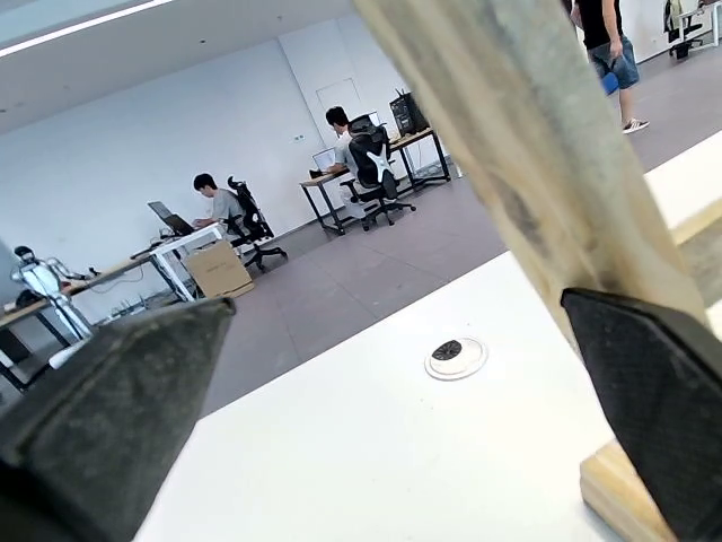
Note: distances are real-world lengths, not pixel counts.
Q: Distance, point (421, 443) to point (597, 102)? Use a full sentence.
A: The distance from point (421, 443) to point (597, 102) is 0.240 meters.
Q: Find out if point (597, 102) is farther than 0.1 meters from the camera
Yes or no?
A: no
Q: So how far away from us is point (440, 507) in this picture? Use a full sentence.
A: The distance between the camera and point (440, 507) comes out to 0.209 meters.
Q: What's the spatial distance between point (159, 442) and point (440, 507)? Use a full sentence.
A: Point (159, 442) and point (440, 507) are 0.195 meters apart.
